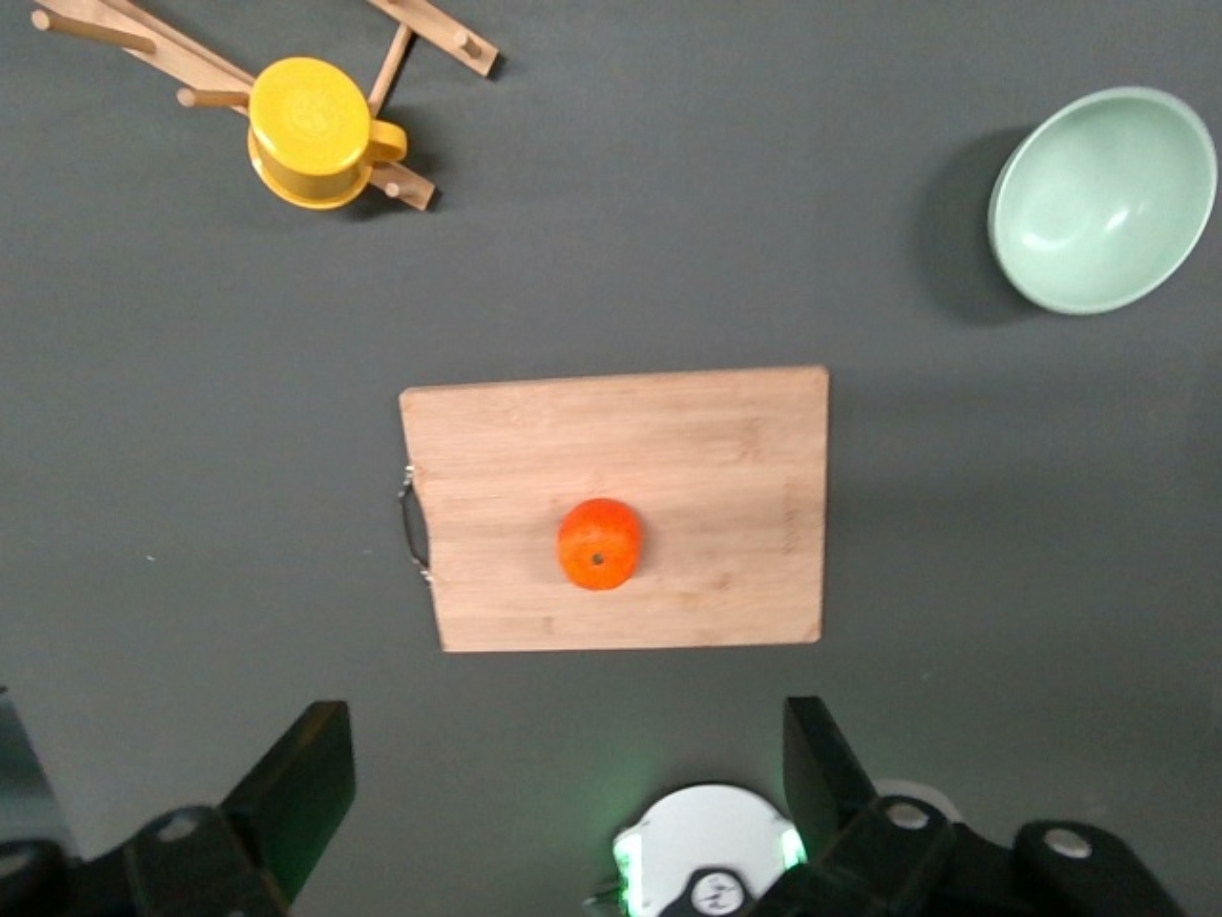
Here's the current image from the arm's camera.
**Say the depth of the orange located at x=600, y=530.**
~55.6cm

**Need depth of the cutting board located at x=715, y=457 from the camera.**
~58.4cm

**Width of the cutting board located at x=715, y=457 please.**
~32.7cm

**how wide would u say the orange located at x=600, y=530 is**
~6.2cm

